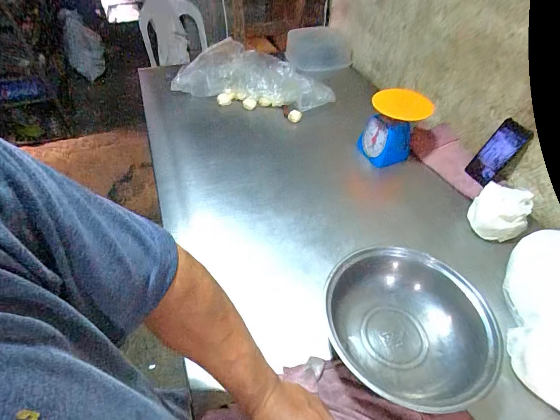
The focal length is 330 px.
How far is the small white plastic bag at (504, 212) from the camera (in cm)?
75.8
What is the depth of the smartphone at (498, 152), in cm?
84.3
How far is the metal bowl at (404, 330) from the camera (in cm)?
56.3
